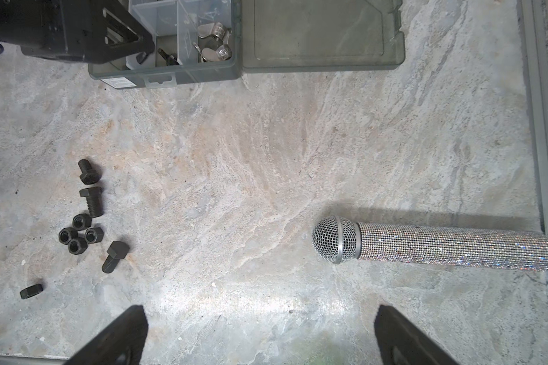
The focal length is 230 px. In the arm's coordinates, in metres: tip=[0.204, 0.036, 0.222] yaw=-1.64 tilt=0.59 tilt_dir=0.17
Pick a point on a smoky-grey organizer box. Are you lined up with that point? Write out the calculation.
Smoky-grey organizer box: at (309, 14)
Where the gripper would land: (284, 244)
Error right in the image ≈ 0.040 m
Error up in the image ≈ 0.288 m
Image right, in the arm's axes = (cos(yaw), sin(yaw)) = (cos(-1.64), sin(-1.64)) = (-0.069, -0.998)
Image up, in the arm's axes = (-sin(yaw), cos(yaw)) = (0.998, -0.069)
Move = error right × image right + error up × image up = 0.040 × (-0.069, -0.998) + 0.288 × (0.998, -0.069) = (0.285, -0.060) m
Target = tip + move = (0.204, 0.036) + (0.285, -0.060) = (0.489, -0.024) m
Length of the move = √(0.285² + (-0.060)²) = 0.291 m
Lined up (within 0.02 m)? 0.291 ≥ 0.02, so no
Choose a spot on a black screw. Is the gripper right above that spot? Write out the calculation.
Black screw: at (90, 176)
Where the gripper would land: (284, 244)
Error right in the image ≈ -0.275 m
Error up in the image ≈ 0.089 m
Image right, in the arm's axes = (cos(yaw), sin(yaw)) = (cos(-1.64), sin(-1.64)) = (-0.069, -0.998)
Image up, in the arm's axes = (-sin(yaw), cos(yaw)) = (0.998, -0.069)
Move = error right × image right + error up × image up = -0.275 × (-0.069, -0.998) + 0.089 × (0.998, -0.069) = (0.108, 0.268) m
Target = tip + move = (0.204, 0.036) + (0.108, 0.268) = (0.312, 0.304) m
Length of the move = √(0.108² + 0.268²) = 0.289 m
Lined up (within 0.02 m)? 0.289 ≥ 0.02, so no
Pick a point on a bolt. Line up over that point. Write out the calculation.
Bolt: at (118, 249)
Where the gripper would land: (284, 244)
Error right in the image ≈ -0.226 m
Error up in the image ≈ -0.007 m
Image right, in the arm's axes = (cos(yaw), sin(yaw)) = (cos(-1.64), sin(-1.64)) = (-0.069, -0.998)
Image up, in the arm's axes = (-sin(yaw), cos(yaw)) = (0.998, -0.069)
Move = error right × image right + error up × image up = -0.226 × (-0.069, -0.998) + (-0.007) × (0.998, -0.069) = (0.009, 0.226) m
Target = tip + move = (0.204, 0.036) + (0.009, 0.226) = (0.213, 0.262) m
Length of the move = √(0.009² + 0.226²) = 0.226 m
Lined up already (within 0.02 m)? 0.226 ≥ 0.02, so no
